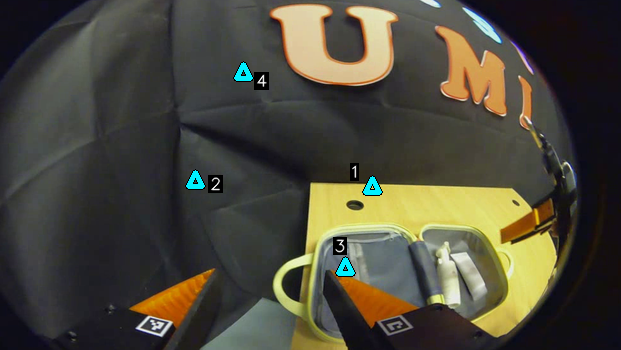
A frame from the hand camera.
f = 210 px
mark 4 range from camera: 49 cm
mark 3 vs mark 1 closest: mark 3
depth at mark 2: 59 cm
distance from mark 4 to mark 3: 62 cm
